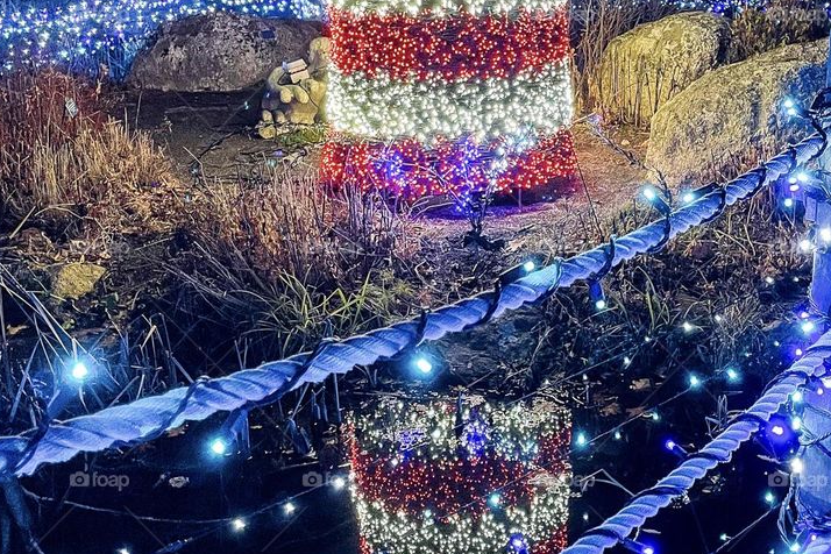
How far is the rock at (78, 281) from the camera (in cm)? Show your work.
Edge pixels: (53, 276), (104, 276)
Physical size ≈ 28.2 cm
Apparent size = 104 − 53 = 51 px
Focal length ≈ 1010 px
Distance = focal length × physical size ÷ apparent size = 1010 × 28.2 ÷ 51 = 558.5 cm
